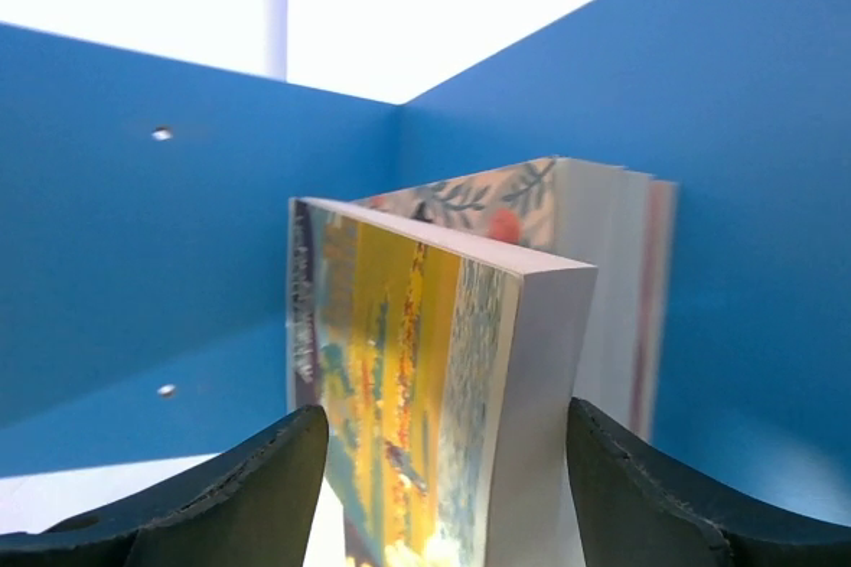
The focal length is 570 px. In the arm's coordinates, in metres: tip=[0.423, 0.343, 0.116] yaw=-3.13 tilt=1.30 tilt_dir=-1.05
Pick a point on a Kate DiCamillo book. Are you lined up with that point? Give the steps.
Kate DiCamillo book: at (440, 336)
Going straight down, the gripper lands at: (449, 415)
Offset right in the image ≈ 0.000 m
Offset up in the image ≈ 0.021 m
Image right, in the arm's axes = (cos(yaw), sin(yaw)) = (cos(-3.13), sin(-3.13)) = (-1.000, -0.012)
Image up, in the arm's axes = (-sin(yaw), cos(yaw)) = (0.012, -1.000)
Move = offset right × image right + offset up × image up = 0.000 × (-1.000, -0.012) + 0.021 × (0.012, -1.000) = (0.000, -0.021) m
Target = tip + move = (0.423, 0.343) + (0.000, -0.021) = (0.423, 0.322) m
Distance to move = √(0.000² + (-0.021)²) = 0.021 m
Lined up (within 0.02 m)? 0.021 ≥ 0.02, so no
